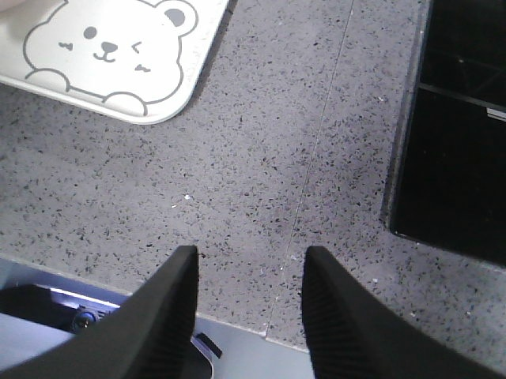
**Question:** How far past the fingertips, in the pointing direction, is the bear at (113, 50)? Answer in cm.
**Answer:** Approximately 18.4 cm

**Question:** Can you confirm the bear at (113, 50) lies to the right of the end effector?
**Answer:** No

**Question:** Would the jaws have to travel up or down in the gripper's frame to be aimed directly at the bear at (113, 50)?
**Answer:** Up

